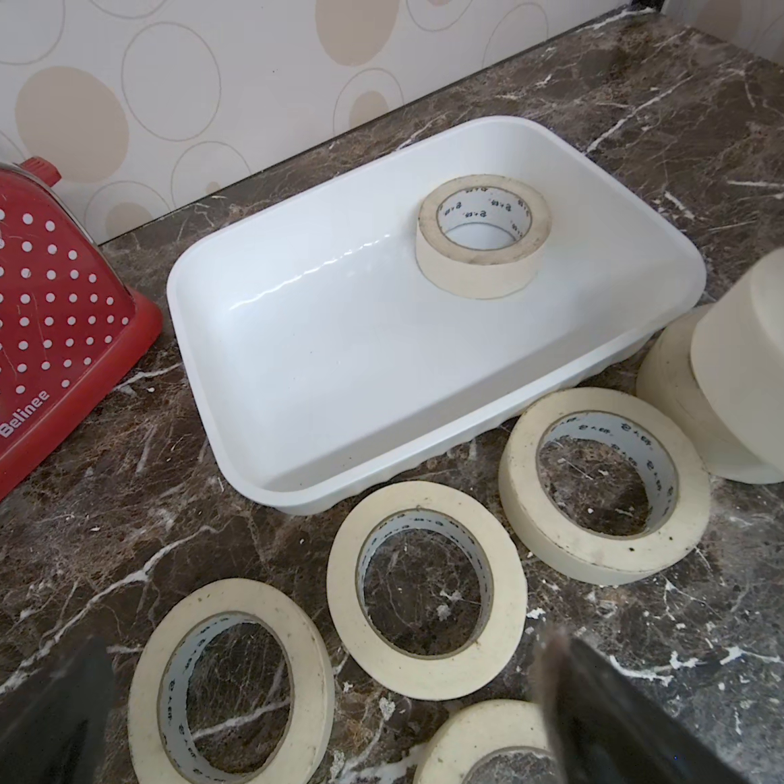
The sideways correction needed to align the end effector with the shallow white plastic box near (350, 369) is 21 millimetres to the right.
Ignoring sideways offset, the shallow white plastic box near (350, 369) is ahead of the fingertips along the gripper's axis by 295 millimetres.
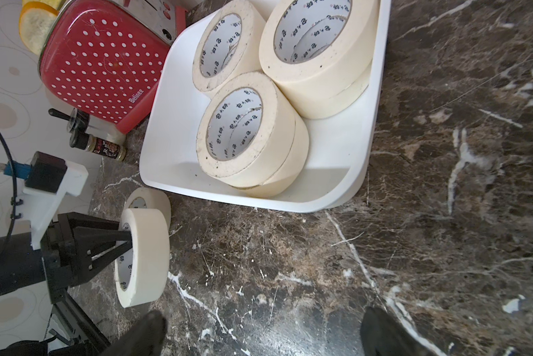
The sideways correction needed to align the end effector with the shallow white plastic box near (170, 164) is 171 millimetres to the left.
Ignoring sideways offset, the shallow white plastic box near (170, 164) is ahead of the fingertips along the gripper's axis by 316 millimetres.
